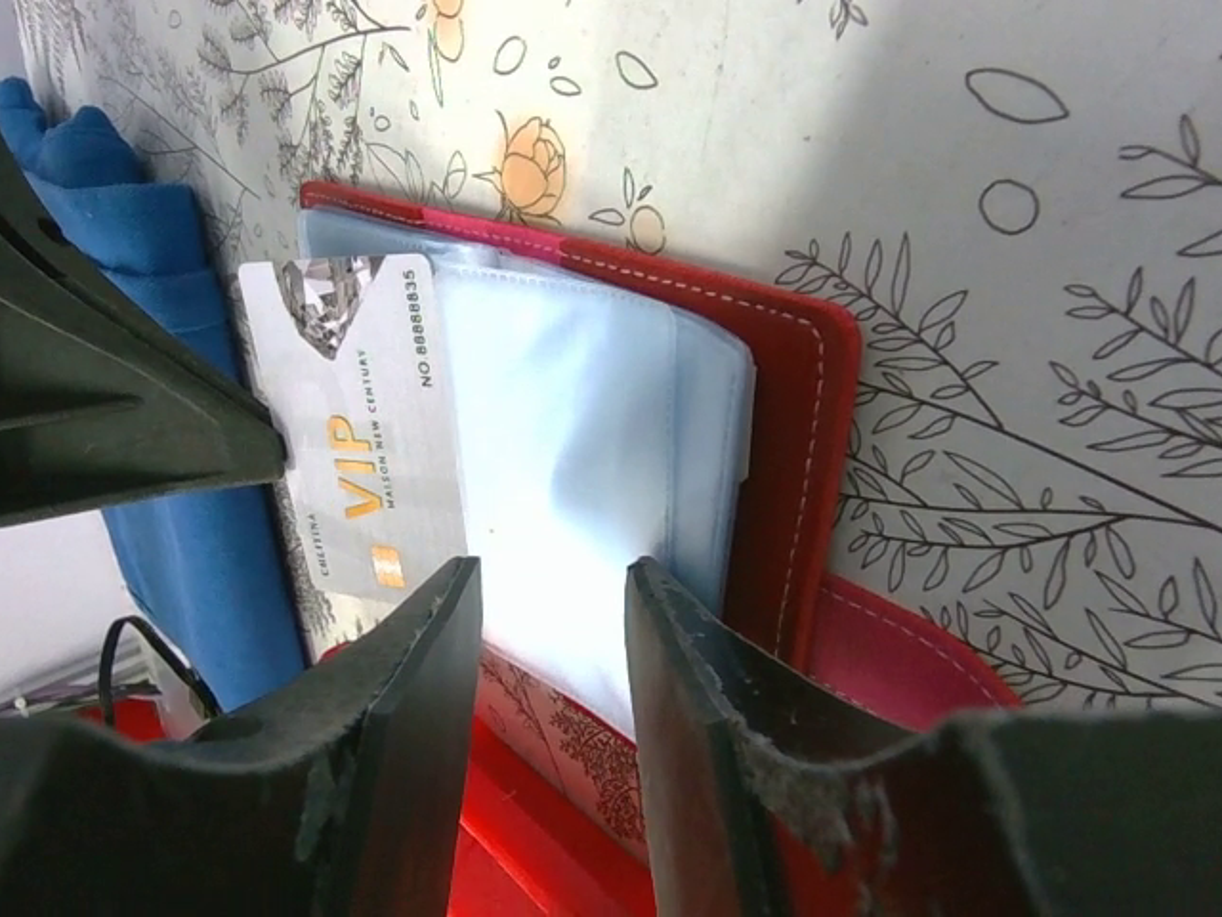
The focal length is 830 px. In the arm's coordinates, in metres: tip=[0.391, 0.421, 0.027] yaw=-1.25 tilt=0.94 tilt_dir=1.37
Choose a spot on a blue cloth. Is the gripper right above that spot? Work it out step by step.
Blue cloth: at (195, 545)
Going straight down, the gripper lands at: (595, 548)
Gap right in the image ≈ -0.203 m
Gap up in the image ≈ -0.085 m
Image right, in the arm's axes = (cos(yaw), sin(yaw)) = (cos(-1.25), sin(-1.25)) = (0.315, -0.949)
Image up, in the arm's axes = (-sin(yaw), cos(yaw)) = (0.949, 0.315)
Move = gap right × image right + gap up × image up = -0.203 × (0.315, -0.949) + (-0.085) × (0.949, 0.315) = (-0.145, 0.166) m
Goal = tip + move = (0.391, 0.421) + (-0.145, 0.166) = (0.246, 0.587) m
Length of the move = √((-0.145)² + 0.166²) = 0.220 m
Lined up (within 0.02 m)? 0.220 ≥ 0.02, so no
